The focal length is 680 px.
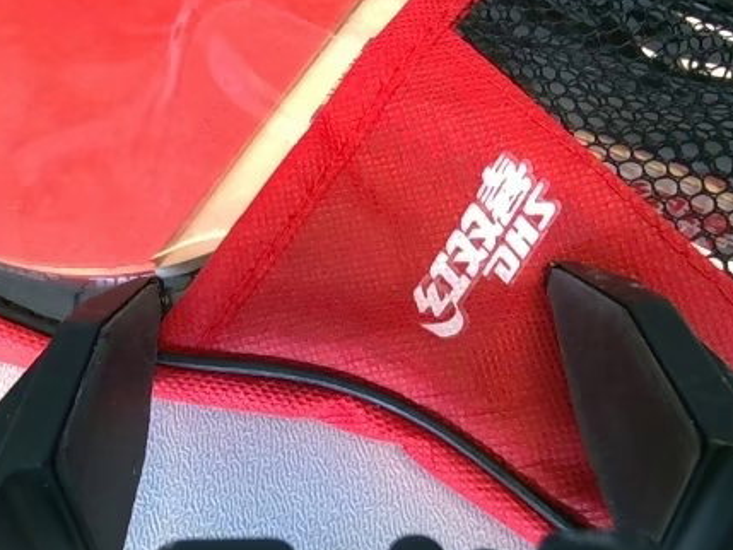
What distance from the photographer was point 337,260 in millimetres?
128

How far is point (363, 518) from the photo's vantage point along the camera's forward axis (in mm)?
125

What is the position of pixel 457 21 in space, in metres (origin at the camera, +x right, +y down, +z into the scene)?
(0.019, -0.053, 0.142)

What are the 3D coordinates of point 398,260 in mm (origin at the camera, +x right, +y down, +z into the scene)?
(6, -3, 128)

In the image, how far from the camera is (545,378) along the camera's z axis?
12.4cm

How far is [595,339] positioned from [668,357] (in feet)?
0.054

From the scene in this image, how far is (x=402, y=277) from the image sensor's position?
127 millimetres

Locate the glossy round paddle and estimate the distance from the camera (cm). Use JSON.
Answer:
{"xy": [53, 45], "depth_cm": 14.7}

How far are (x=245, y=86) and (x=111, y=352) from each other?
0.073 meters

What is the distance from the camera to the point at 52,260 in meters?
0.130

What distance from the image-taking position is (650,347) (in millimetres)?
93

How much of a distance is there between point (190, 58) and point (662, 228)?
102 mm

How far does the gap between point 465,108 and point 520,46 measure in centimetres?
2.0

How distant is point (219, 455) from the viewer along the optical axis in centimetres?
12.7

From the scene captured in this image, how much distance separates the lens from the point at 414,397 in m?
0.121
